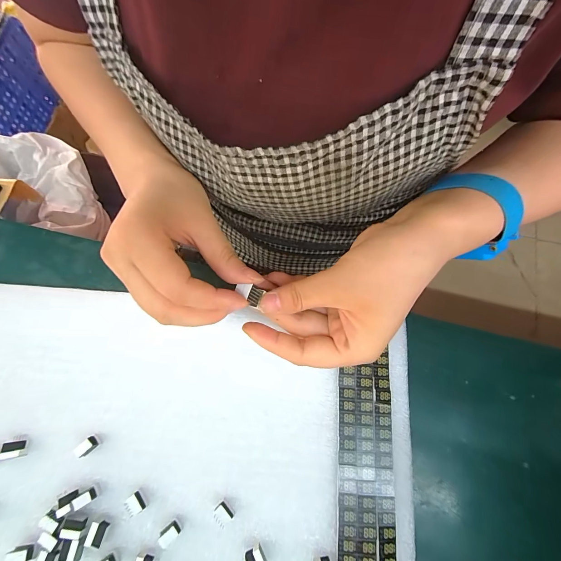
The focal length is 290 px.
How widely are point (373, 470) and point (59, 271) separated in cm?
29.8

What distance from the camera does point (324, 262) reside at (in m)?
0.33

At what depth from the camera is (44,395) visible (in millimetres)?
213

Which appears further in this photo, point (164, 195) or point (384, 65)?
point (164, 195)

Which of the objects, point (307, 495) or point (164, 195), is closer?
point (164, 195)

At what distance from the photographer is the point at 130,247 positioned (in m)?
0.15

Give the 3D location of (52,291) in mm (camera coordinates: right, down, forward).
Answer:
(-191, 9, 239)

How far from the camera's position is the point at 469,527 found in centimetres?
32.8

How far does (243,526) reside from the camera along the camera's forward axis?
189mm

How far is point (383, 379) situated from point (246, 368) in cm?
10.3

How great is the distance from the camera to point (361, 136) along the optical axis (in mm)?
139

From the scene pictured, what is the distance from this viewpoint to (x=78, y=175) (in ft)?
2.11

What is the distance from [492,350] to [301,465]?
0.31m

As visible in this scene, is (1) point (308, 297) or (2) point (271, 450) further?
(2) point (271, 450)

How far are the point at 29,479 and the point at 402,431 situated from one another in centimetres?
26.0

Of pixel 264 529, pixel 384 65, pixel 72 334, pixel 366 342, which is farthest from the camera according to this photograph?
pixel 72 334

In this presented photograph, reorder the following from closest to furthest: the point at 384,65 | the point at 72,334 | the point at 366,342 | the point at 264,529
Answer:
1. the point at 384,65
2. the point at 366,342
3. the point at 264,529
4. the point at 72,334

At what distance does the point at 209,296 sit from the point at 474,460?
1.267ft

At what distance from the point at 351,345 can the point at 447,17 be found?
15.2 cm

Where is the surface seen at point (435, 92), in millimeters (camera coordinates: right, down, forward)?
(71, -86, 131)

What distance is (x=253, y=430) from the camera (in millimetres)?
205

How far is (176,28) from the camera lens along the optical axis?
14.5 cm

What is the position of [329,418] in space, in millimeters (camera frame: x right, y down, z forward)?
(35, 100, 207)
